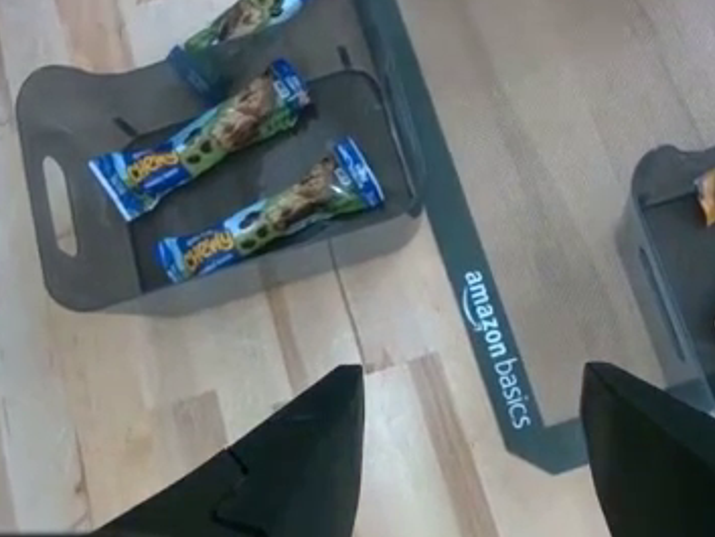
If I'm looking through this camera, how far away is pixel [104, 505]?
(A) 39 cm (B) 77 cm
A
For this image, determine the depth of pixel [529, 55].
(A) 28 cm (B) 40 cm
B
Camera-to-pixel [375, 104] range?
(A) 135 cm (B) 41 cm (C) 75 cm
B
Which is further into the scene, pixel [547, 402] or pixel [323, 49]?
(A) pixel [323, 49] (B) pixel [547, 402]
A
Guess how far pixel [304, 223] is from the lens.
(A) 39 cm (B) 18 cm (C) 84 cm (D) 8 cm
A
